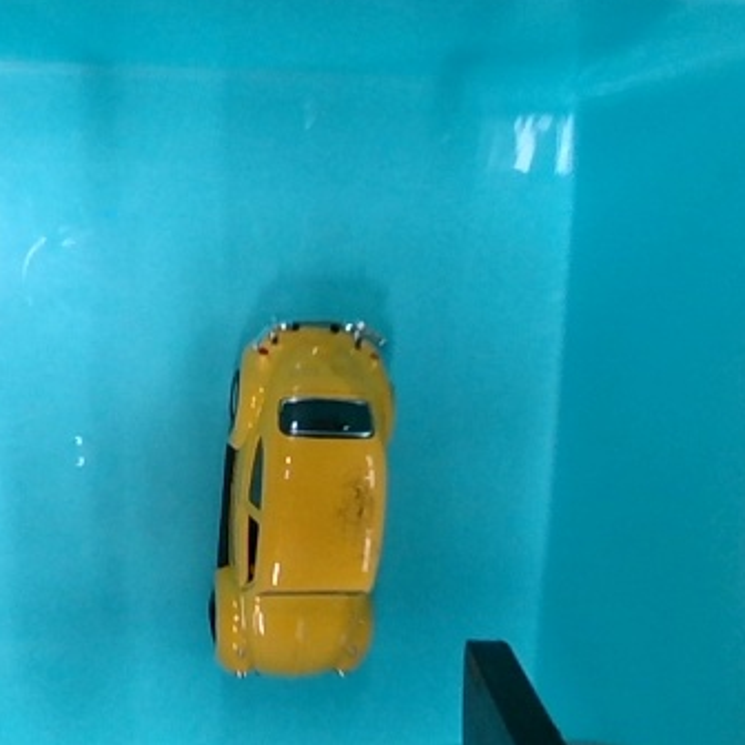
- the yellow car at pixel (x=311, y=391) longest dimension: 9.0cm.
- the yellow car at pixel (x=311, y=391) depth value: 20.7cm.
